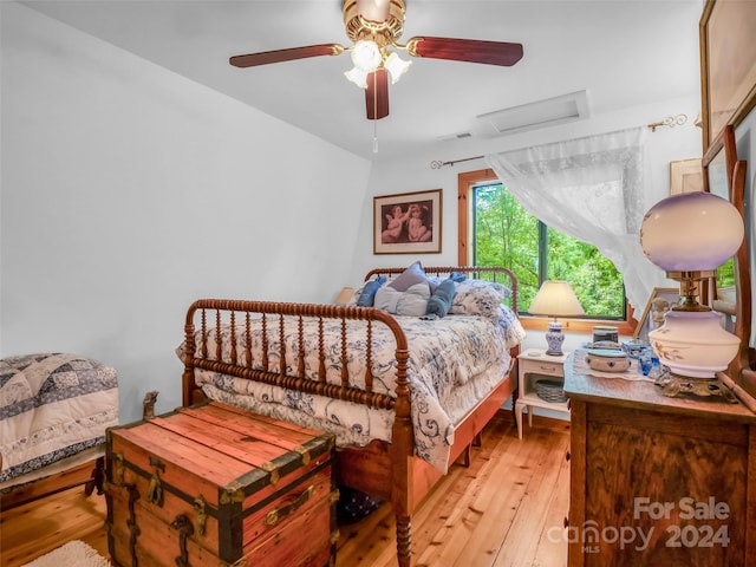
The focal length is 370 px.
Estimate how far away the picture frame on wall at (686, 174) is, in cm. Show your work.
Opposite edges: (686, 158), (686, 193)
True size ≈ 24.9 cm
Apparent size = 193 - 158 = 35 px
Depth = focal length × true size / apparent size = 370 × 24.9 / 35 = 263.2 cm
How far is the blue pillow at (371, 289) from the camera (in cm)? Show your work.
Opposite edges: (379, 274), (362, 307)
True size ≈ 32.6 cm
Apparent size = √((379 - 362)² + (307 - 274)²) = 37 px
Depth = focal length × true size / apparent size = 370 × 32.6 / 37 = 326.0 cm
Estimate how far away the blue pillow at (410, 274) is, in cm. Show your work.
Opposite edges: (388, 286), (424, 271)
True size ≈ 34.7 cm
Apparent size = √((424 - 388)² + (286 - 271)²) = 39 px
Depth = focal length × true size / apparent size = 370 × 34.7 / 39 = 329.2 cm
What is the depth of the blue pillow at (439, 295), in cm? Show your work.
Opposite edges: (447, 278), (432, 317)
True size ≈ 33.3 cm
Apparent size = √((447 - 432)² + (317 - 278)²) = 42 px
Depth = focal length × true size / apparent size = 370 × 33.3 / 42 = 293.4 cm
